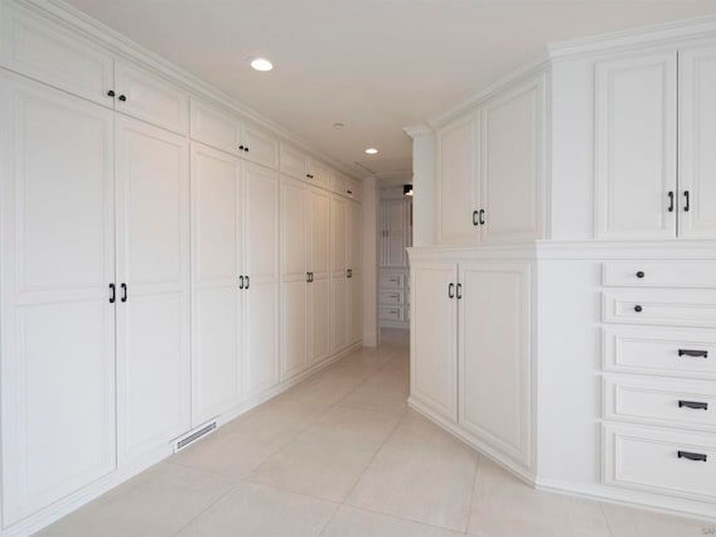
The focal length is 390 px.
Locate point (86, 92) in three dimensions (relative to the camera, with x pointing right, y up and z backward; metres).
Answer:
(-1.34, 0.87, -1.94)

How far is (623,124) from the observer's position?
198 cm

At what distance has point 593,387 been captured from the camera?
6.59ft

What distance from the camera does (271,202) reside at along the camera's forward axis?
3.45 metres

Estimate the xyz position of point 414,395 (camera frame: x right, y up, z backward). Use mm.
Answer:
(472, -1065, -3273)

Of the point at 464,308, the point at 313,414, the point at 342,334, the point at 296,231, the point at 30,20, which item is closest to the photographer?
the point at 30,20

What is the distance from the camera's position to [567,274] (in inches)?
80.6

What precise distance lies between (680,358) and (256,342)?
9.22 feet

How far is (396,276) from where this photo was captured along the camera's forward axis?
7.03 metres

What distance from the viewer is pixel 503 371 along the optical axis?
7.69 ft

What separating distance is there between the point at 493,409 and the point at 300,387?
199 centimetres

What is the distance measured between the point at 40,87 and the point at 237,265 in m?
1.58

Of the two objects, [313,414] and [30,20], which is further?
[313,414]

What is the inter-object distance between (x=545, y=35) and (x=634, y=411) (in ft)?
6.38

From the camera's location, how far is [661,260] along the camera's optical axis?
1.88 m

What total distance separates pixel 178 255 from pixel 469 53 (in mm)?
2105

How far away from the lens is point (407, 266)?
6.86m

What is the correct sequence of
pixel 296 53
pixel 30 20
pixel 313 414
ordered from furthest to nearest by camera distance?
1. pixel 313 414
2. pixel 296 53
3. pixel 30 20

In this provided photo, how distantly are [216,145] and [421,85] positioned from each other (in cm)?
148

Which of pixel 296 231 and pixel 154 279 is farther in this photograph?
pixel 296 231

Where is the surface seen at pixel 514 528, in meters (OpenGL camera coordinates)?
(0.71, -1.18, -1.77)

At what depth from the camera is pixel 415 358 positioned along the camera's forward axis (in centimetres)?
327
